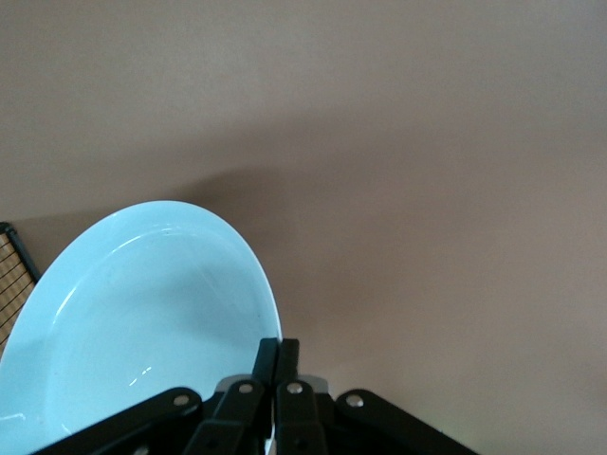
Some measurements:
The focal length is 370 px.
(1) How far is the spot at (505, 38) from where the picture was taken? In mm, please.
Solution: 443 millimetres
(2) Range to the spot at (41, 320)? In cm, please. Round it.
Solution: 20 centimetres
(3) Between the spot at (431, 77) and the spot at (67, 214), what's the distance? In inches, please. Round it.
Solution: 18 inches
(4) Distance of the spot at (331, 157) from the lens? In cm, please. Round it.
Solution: 45 centimetres
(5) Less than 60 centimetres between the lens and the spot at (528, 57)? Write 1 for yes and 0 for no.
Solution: 1
